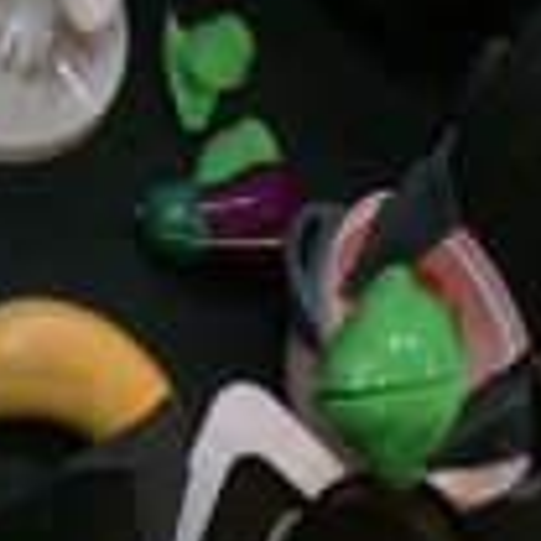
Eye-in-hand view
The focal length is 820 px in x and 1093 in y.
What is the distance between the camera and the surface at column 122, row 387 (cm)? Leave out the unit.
29.7

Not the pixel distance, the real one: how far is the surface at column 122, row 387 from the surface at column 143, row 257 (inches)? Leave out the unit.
2.5

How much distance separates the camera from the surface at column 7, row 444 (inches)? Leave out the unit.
11.5

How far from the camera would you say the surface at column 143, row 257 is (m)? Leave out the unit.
0.350

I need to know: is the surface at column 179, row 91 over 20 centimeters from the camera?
yes

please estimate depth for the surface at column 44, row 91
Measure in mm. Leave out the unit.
347

